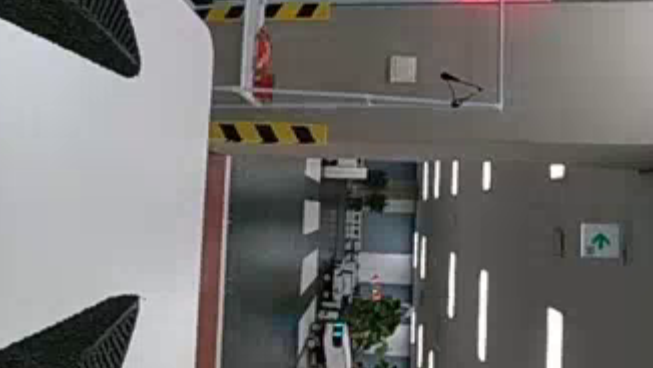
1. Which of the point at column 631, row 161 or the point at column 631, row 73 is the shorter distance from the camera?
Should be the point at column 631, row 73.
2. Find the distance between the point at column 313, row 187 and the camera.
I'd say 7.68m.
3. The point at column 431, row 357 or the point at column 289, row 127: which one is nearer the camera?
The point at column 289, row 127.
